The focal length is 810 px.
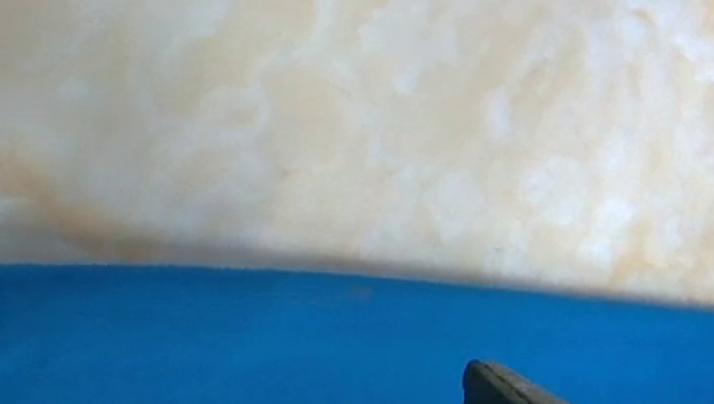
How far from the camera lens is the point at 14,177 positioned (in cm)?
15.5

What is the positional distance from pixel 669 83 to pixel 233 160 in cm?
20.4

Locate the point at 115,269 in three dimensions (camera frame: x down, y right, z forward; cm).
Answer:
(1.5, -5.4, 17.5)

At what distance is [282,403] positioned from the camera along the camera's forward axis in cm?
22.1

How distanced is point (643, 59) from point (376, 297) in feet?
0.473

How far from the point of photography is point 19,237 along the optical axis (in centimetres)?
15.8

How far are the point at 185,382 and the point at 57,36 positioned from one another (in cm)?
8.8

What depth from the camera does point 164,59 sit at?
17.5 centimetres

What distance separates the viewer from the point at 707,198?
38.0 centimetres

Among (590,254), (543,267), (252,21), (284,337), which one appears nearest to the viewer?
(252,21)

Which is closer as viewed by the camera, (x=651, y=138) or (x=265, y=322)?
(x=265, y=322)

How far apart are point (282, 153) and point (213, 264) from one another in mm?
33

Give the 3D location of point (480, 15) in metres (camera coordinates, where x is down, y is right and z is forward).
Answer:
(-0.053, 0.034, 0.247)

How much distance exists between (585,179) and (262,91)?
15.2cm

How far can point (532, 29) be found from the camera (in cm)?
26.5

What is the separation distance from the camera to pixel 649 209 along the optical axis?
1.131 ft

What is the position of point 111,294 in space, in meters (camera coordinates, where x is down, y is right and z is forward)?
(0.020, -0.055, 0.175)

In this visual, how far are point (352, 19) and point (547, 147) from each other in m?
0.101

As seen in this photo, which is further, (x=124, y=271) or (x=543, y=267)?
(x=543, y=267)

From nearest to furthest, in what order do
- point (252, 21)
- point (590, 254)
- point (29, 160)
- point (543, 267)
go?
1. point (29, 160)
2. point (252, 21)
3. point (543, 267)
4. point (590, 254)

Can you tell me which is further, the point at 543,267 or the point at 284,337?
the point at 543,267

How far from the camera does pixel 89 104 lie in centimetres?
16.5

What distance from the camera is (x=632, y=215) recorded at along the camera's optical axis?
33.6 cm
